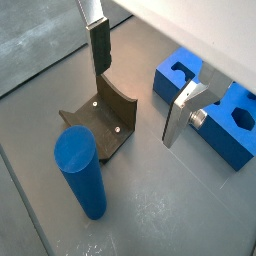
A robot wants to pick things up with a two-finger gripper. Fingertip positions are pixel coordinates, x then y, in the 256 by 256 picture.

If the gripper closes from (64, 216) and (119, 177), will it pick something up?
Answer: No

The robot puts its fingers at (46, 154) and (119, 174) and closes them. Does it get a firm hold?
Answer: Yes

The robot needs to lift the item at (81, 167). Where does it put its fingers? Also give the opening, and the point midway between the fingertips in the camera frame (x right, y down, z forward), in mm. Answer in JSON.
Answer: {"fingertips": [[54, 184], [106, 149]], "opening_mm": 62, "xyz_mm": [-49, 32, 177]}

